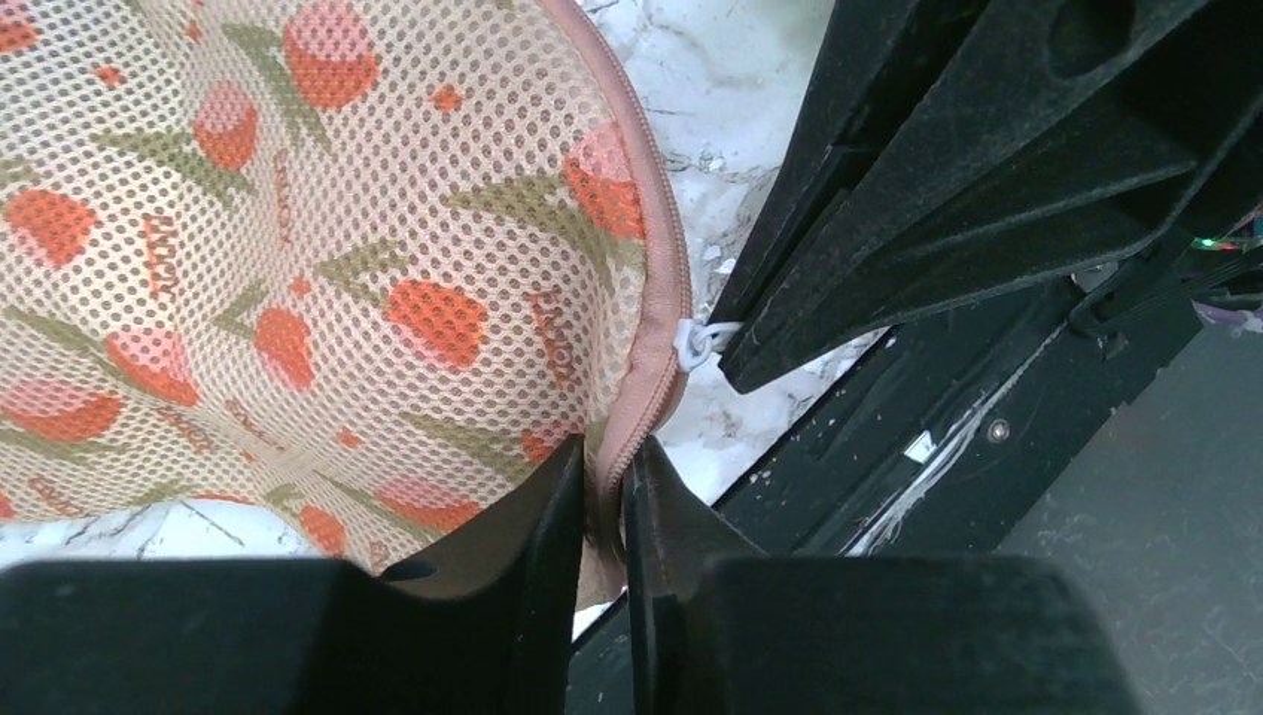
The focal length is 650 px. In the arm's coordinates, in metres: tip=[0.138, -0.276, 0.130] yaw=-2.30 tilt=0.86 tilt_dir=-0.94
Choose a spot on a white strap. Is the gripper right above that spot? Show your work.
White strap: pixel (699, 338)
Where the gripper would land: (544, 399)
Offset right in the picture ~ 0.011 m
Offset up in the picture ~ 0.024 m
Picture right, in the arm's axes = (cos(yaw), sin(yaw)) = (cos(-2.30), sin(-2.30)) = (-0.666, -0.746)
Picture up, in the arm's axes = (-sin(yaw), cos(yaw)) = (0.746, -0.666)
Move = offset right * picture right + offset up * picture up = 0.011 * (-0.666, -0.746) + 0.024 * (0.746, -0.666) = (0.011, -0.024) m
Target = tip + move = (0.138, -0.276) + (0.011, -0.024) = (0.149, -0.300) m
Length of the move = sqrt(0.011**2 + (-0.024)**2) = 0.026 m
Lined up (within 0.02 m)? 0.026 >= 0.02, so no
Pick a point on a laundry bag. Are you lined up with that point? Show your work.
Laundry bag: pixel (344, 271)
Where the gripper would land: (544, 399)
Offset right in the picture ~ -0.059 m
Offset up in the picture ~ 0.040 m
Picture right, in the arm's axes = (cos(yaw), sin(yaw)) = (cos(-2.30), sin(-2.30)) = (-0.666, -0.746)
Picture up, in the arm's axes = (-sin(yaw), cos(yaw)) = (0.746, -0.666)
Move = offset right * picture right + offset up * picture up = -0.059 * (-0.666, -0.746) + 0.040 * (0.746, -0.666) = (0.069, 0.017) m
Target = tip + move = (0.138, -0.276) + (0.069, 0.017) = (0.207, -0.259) m
Length of the move = sqrt(0.069**2 + 0.017**2) = 0.071 m
Lined up (within 0.02 m)? 0.071 >= 0.02, so no
